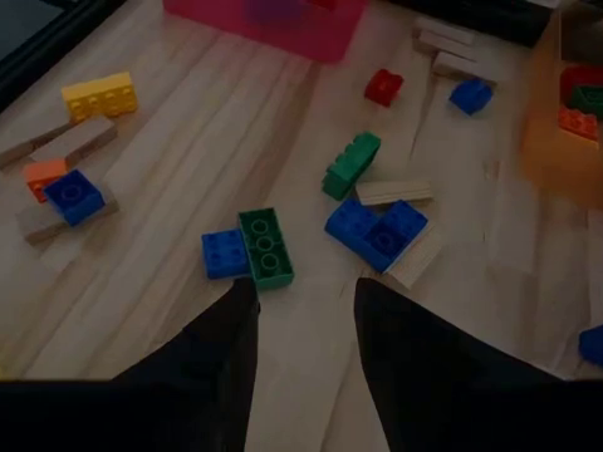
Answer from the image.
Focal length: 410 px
Measured sideways from the fingers, the position of the green brick at x=271, y=265 is 1.2 centimetres left.
Along the gripper's pointing direction, the green brick at x=271, y=265 lies ahead of the fingertips by 19.7 centimetres.
The wooden block at x=377, y=193 sits 37.0 centimetres from the camera.
Depth-wise, along the approach, the blue brick at x=226, y=263 lies in front of the fingers by 19.1 centimetres.
